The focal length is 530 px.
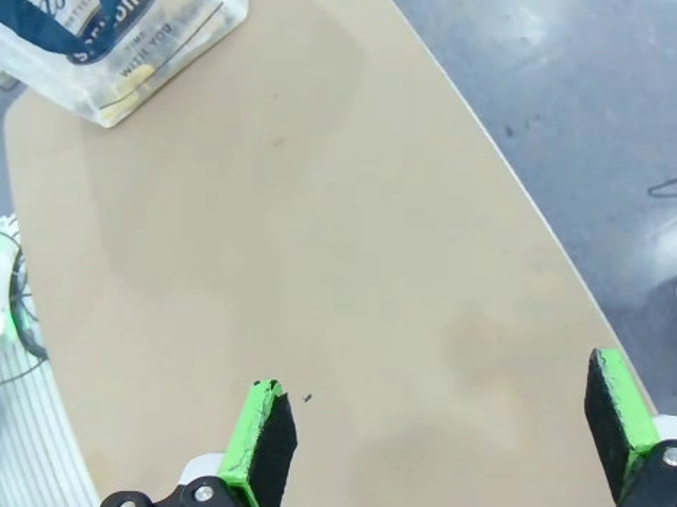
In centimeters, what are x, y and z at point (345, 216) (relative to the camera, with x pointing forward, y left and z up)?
(52.5, -0.7, 3.7)

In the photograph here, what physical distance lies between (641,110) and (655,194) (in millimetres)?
257

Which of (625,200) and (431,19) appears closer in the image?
(625,200)

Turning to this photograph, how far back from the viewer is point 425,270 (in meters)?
0.492

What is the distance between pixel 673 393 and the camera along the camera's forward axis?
3.827 feet

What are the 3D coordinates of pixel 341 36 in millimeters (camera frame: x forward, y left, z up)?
(569, 0, 247)

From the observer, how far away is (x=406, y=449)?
46.5 centimetres

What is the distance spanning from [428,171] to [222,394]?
12.22 inches

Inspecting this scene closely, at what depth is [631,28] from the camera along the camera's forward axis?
134.5cm

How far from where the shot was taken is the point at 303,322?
51.8cm

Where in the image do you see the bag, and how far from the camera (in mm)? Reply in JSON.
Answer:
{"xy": [105, 3], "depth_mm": 488}

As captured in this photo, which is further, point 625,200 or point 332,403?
point 625,200

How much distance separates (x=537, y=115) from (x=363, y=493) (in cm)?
124.6

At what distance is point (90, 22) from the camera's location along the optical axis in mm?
497

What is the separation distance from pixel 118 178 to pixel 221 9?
0.805 ft

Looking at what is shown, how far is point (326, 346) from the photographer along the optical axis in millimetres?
506

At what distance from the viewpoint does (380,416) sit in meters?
0.479
